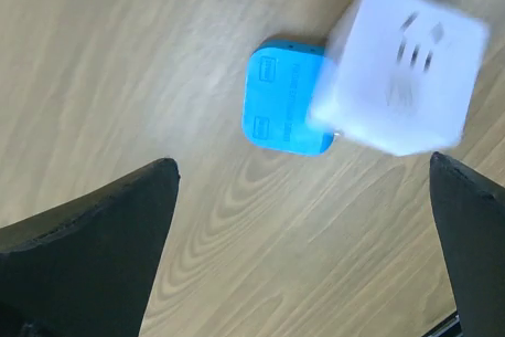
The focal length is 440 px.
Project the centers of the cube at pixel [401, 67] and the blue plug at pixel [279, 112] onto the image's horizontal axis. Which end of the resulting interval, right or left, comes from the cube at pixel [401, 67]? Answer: right
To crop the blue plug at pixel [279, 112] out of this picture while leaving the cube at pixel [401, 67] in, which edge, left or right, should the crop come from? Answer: left
